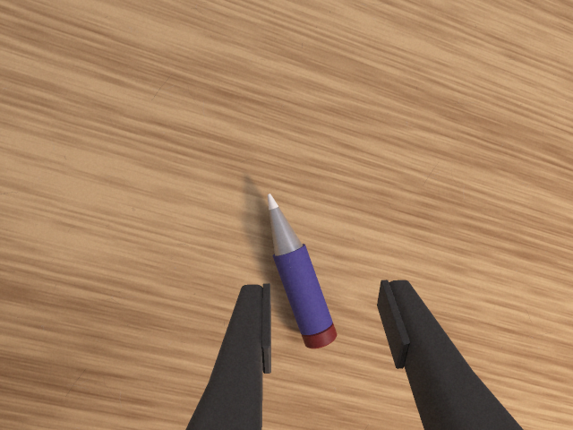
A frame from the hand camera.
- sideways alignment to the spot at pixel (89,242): Left by 11 cm
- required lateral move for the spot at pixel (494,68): Right
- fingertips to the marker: 12 cm
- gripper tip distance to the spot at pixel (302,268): 12 cm
